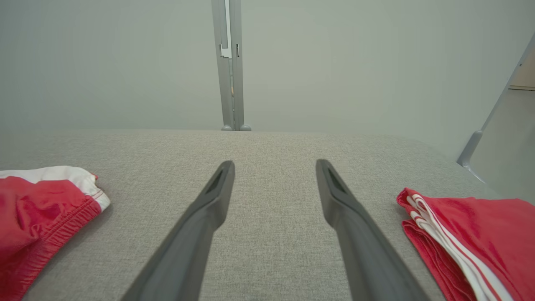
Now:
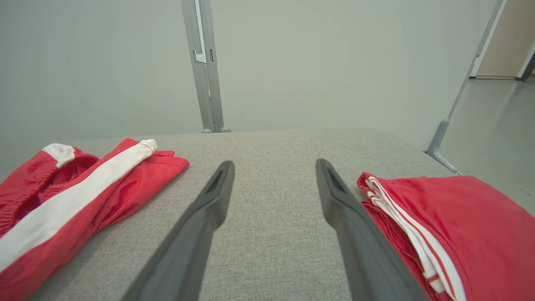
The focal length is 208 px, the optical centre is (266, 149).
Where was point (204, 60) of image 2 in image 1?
[229, 55]
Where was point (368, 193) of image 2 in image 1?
[412, 213]
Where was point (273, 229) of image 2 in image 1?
[304, 245]
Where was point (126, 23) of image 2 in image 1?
[154, 14]
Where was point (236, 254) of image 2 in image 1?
[263, 271]
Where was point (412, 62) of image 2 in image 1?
[448, 68]
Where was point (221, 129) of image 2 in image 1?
[241, 127]
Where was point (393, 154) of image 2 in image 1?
[432, 168]
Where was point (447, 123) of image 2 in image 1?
[480, 134]
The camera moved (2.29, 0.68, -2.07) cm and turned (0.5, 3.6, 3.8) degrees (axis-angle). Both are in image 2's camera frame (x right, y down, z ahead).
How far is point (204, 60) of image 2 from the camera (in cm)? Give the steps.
Same point in image 1: (229, 55)
Lens distortion: small
Corrected for the turn = (229, 55) rotated by (-0.5, -3.6, -3.8) degrees = (209, 59)
Disparity in x = 209 − 204 = 5 px, too small to triangulate
Depth by eye ≈ 64.6 cm
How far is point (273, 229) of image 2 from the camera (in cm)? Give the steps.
Same point in image 1: (304, 245)
Lens distortion: small
Corrected for the turn = (304, 245) rotated by (-0.5, -3.6, -3.8) degrees = (297, 244)
Disparity in x = 297 − 273 = 24 px
Pixels from centre = 297 − 266 = 31 px
Depth = (focal length × move right − pixels from centre × move ahead) / disparity = (208 × 2.29 − 31 × (-2.07)) / 24 = (476.32 − (-64.17)) / 24 = 540.49 / 24 = 22.5 cm
